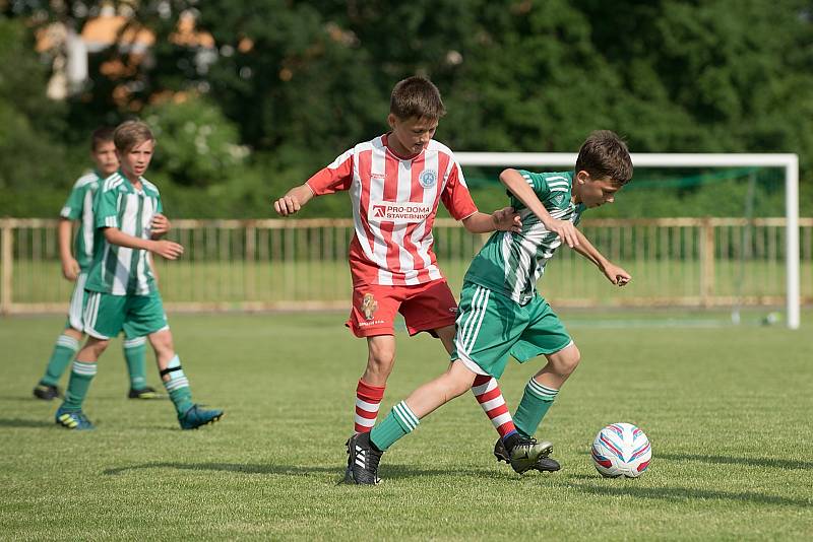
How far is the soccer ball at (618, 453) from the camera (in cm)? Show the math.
Edge pixels: (591, 450), (652, 450)
True size: about 26.6 cm
Size in the image = 652 - 591 = 61 px
Focal length: about 2650 px
Distance from the camera = focal length * true size / size in the image = 2650 * 26.6 / 61 = 1155.6 cm
